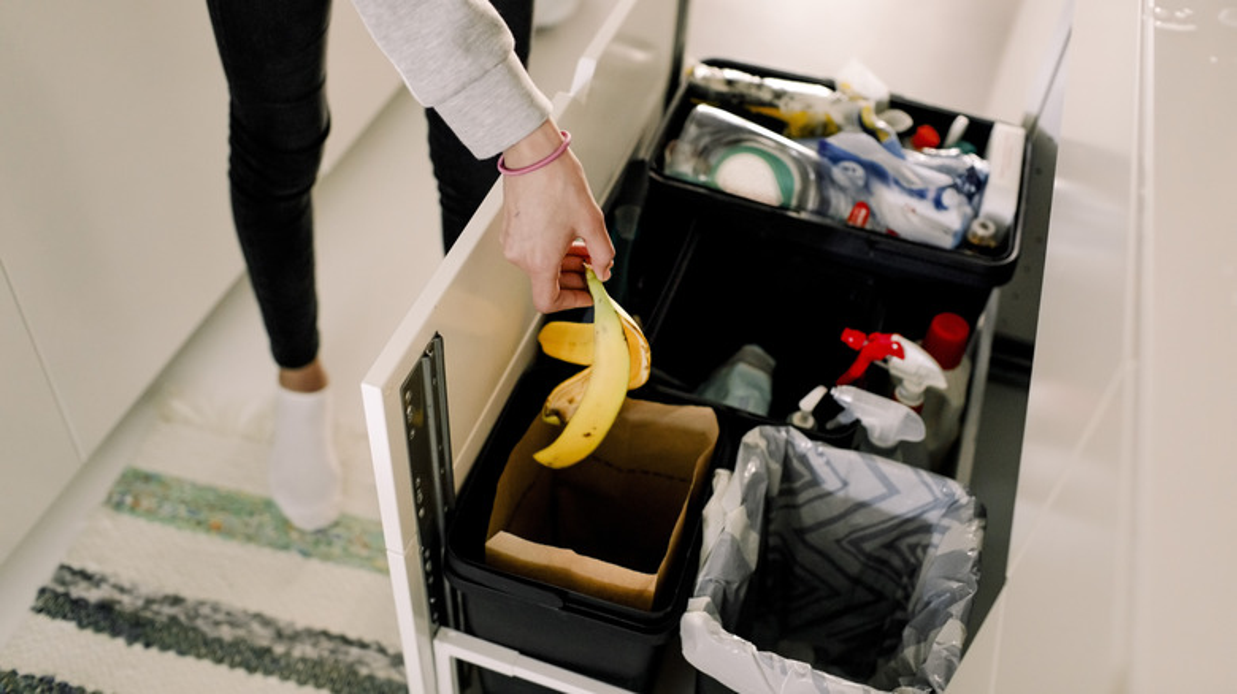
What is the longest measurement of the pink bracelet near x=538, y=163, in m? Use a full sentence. The estimate for the length of the pink bracelet near x=538, y=163 is 0.064 meters.
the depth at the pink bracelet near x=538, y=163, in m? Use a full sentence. Relative to the camera, the pink bracelet near x=538, y=163 sits at a depth of 1.391 meters.
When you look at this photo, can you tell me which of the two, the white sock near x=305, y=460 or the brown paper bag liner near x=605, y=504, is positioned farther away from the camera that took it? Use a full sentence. Between the brown paper bag liner near x=605, y=504 and the white sock near x=305, y=460, the one that lies farther from the camera is the white sock.
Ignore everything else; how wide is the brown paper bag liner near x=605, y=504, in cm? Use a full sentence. The brown paper bag liner near x=605, y=504 measures 21.5 centimeters across.
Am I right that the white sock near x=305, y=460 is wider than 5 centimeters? Yes.
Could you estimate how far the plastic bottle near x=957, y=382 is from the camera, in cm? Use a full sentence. The plastic bottle near x=957, y=382 sits 176.2 centimeters from the camera.
